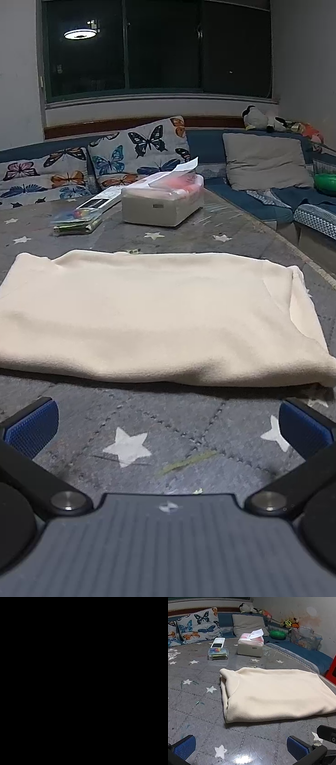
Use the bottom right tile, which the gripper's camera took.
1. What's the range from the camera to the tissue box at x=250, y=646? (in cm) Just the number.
48.2
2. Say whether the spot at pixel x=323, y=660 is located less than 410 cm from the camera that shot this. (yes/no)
Yes
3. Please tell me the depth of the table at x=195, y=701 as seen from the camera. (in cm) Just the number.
25.8
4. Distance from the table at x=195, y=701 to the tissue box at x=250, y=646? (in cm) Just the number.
29.4
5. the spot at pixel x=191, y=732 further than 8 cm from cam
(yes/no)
Yes
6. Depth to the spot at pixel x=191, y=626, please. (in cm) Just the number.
173.3
